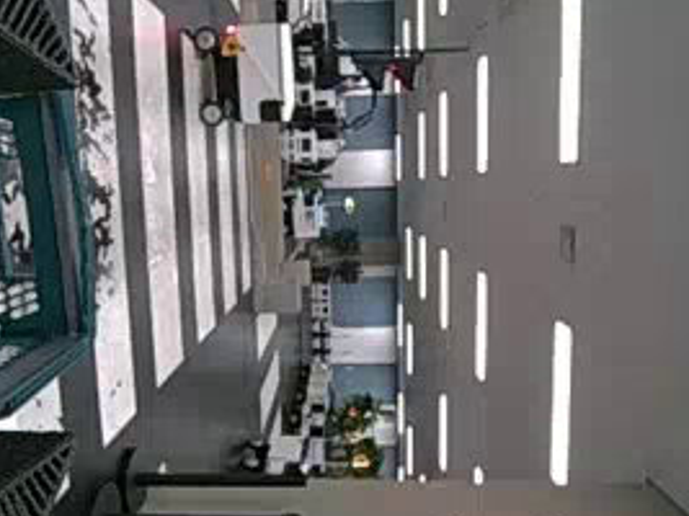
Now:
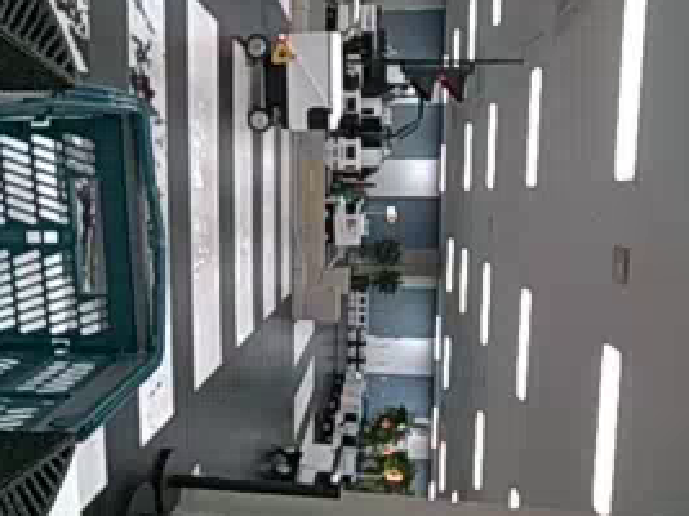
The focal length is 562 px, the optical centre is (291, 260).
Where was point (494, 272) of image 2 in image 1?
[451, 258]
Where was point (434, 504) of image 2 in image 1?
[399, 485]
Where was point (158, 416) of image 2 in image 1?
[120, 416]
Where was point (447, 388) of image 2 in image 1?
[411, 373]
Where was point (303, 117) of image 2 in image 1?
[255, 110]
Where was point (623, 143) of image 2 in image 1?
[565, 125]
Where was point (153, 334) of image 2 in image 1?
[84, 314]
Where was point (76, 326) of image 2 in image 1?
[5, 310]
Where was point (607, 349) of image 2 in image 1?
[559, 326]
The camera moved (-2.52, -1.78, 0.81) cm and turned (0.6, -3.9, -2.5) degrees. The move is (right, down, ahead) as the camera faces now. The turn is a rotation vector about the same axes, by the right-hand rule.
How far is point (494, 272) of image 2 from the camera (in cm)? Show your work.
In image 1: (451, 258)
Lens distortion: small
Without the rotation = (451, 258) rotated by (-0.6, 3.9, 2.5) degrees = (493, 272)
Shift in x = 493 - 494 = -1 px, too small to triangulate
Depth by eye ≈ 803.3 cm
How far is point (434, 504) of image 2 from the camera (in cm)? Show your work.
In image 1: (399, 485)
Lens distortion: small
Without the rotation = (399, 485) rotated by (-0.6, 3.9, 2.5) degrees = (429, 501)
Shift in x = 429 - 434 = -5 px, too small to triangulate
Depth by eye ≈ 297.5 cm
